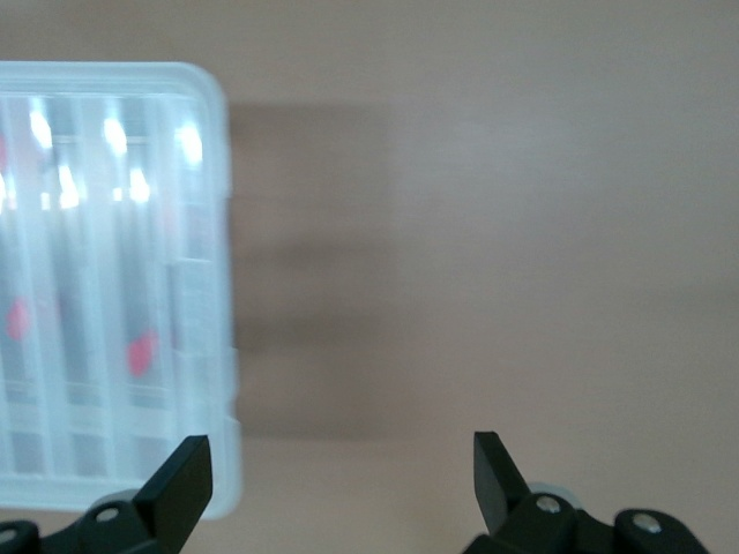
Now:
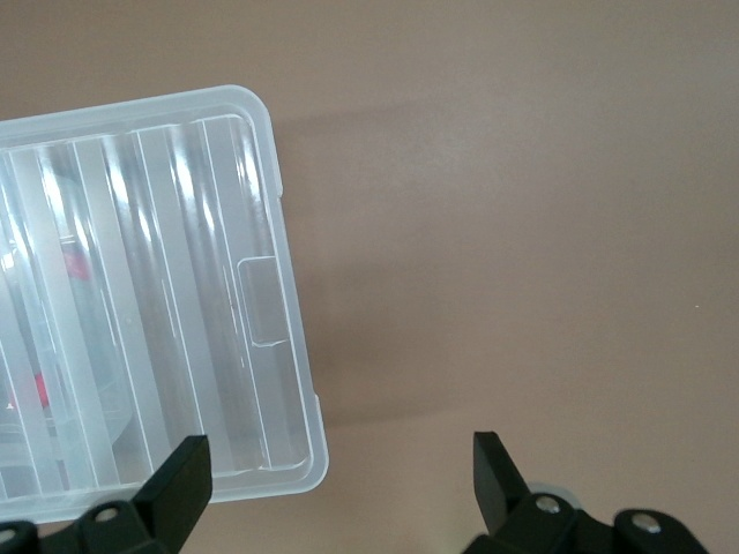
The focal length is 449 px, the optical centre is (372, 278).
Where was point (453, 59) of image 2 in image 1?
[668, 61]
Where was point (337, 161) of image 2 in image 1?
[512, 157]
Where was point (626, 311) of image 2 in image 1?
out of view
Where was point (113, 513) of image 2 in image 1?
on the gripper
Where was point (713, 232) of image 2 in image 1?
out of view
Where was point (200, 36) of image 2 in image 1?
out of view
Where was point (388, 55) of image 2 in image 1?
[594, 46]
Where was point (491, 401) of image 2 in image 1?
[624, 444]
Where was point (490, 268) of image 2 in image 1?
[655, 301]
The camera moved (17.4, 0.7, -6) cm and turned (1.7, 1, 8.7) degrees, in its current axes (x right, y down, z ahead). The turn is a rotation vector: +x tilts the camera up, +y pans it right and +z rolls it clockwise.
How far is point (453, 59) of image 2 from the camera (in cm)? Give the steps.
In image 1: (668, 61)
Lens distortion: small
Corrected for the turn = (668, 61) rotated by (-1.7, -1, -8.7) degrees = (618, 39)
Parallax in x = 618 - 453 = 165 px
Pixels from centre = 618 - 372 = 246 px
Depth = (focal length * move right - pixels from centre * move ahead) / parallax = (449 * 17.4 - 246 * (-6)) / 165 = (7812.6 - (-1476)) / 165 = 9288.6 / 165 = 56.3 cm
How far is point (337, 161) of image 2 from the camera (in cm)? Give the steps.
In image 1: (512, 157)
Lens distortion: small
Corrected for the turn = (512, 157) rotated by (-1.7, -1, -8.7) degrees = (484, 153)
Parallax in x = 484 - 337 = 147 px
Pixels from centre = 484 - 372 = 112 px
Depth = (focal length * move right - pixels from centre * move ahead) / parallax = (449 * 17.4 - 112 * (-6)) / 147 = (7812.6 - (-672)) / 147 = 8484.6 / 147 = 57.7 cm
